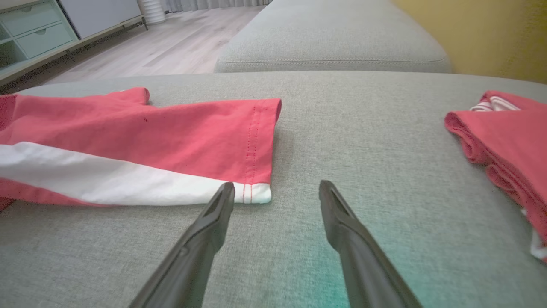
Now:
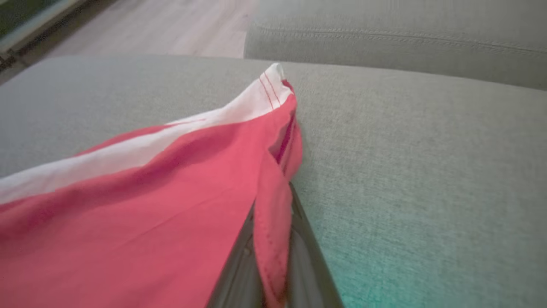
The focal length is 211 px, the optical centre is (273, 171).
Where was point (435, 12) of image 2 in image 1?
[337, 46]
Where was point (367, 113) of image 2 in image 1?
[299, 79]
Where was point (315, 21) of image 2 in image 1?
[263, 55]
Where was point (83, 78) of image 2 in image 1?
[87, 85]
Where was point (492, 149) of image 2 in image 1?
[363, 84]
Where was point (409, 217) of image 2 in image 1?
[323, 105]
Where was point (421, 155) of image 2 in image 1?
[327, 88]
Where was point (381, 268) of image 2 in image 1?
[311, 120]
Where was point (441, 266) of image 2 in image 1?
[340, 116]
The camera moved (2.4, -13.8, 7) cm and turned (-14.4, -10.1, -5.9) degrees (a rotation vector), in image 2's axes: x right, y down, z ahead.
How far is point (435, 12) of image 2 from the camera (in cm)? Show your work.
Match in image 1: (337, 46)
Lens distortion: too large to triangulate
Depth: about 26.9 cm
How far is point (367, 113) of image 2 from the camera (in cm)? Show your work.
Match in image 1: (299, 79)
Lens distortion: small
Corrected for the turn = (299, 79) rotated by (14.4, 10.1, 5.9) degrees = (361, 6)
Disparity in y = 6 - 113 = -107 px
Pixels from centre = 6 - 171 = -165 px
Depth = (focal length * move down - pixels from centre * move ahead) / disparity = (211 * (-13.8) - (-165) * 7) / (-107) = (-2911.8 - (-1155)) / (-107) = -1756.8 / (-107) = 16.4 cm
